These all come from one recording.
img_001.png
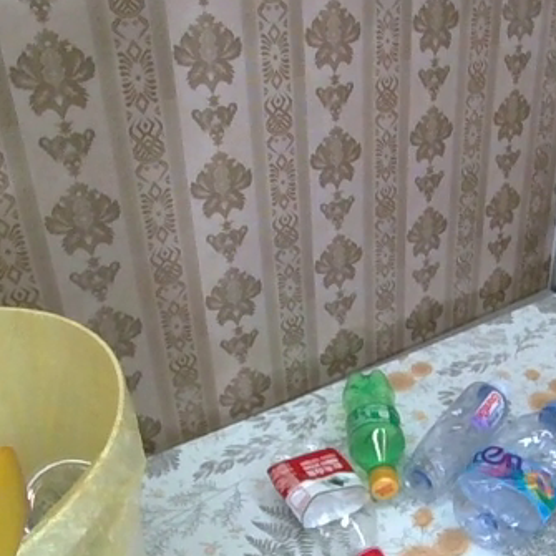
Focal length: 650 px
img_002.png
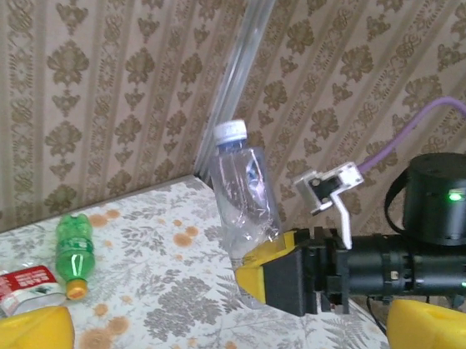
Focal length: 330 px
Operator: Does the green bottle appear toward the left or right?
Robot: left
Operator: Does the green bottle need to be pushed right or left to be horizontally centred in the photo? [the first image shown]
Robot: left
